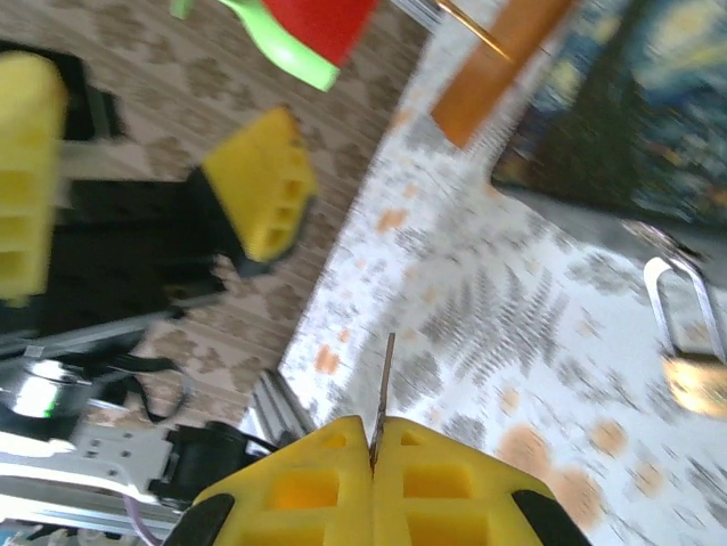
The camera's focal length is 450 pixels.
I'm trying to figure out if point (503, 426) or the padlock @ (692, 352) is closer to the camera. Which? The padlock @ (692, 352).
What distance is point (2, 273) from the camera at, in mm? 119 millimeters.
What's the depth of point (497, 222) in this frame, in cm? 39.3 centimeters.
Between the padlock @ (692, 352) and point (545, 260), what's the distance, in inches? 5.0 inches.
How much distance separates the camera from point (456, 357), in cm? 36.7 centimeters.
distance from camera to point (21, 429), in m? 0.235 meters.
